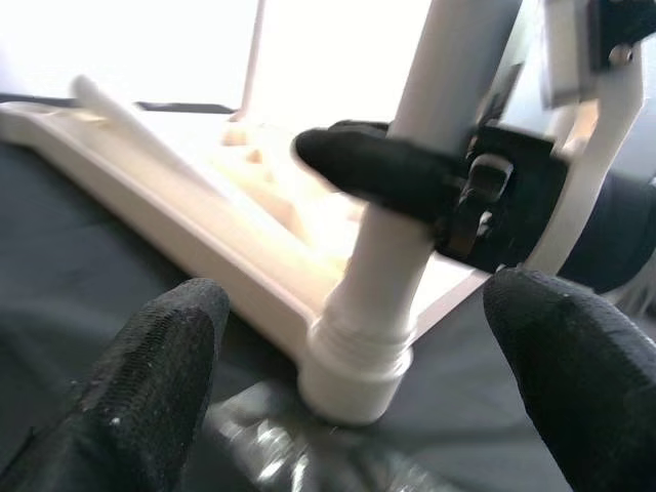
Prompt: If you measured straight from the point at [381, 457] to the point at [166, 469] with a ruler, what would you get (centimetres)? A rough figure will do.
Response: 18

Prompt: Estimate depth: the point at [381, 457]. [centimetres] A rough figure will do.
Response: 22

Prompt: Which is further into the scene, the point at [478, 85] or the point at [373, 234]?
Response: point at [373, 234]

Prompt: distance camera the point at [166, 469]
[centimetres] A rough figure will do.
Response: 7

Prompt: Is the point at [380, 145] less than 22 cm out from the lens? True or false?
Response: true

Prompt: Let me know the depth of the point at [367, 455]. [centimetres] A rough figure will do.
Response: 22

Prompt: Work out how far the point at [481, 449] is from the camera's viewpoint. [centimetres] A rough figure will do.
Response: 24

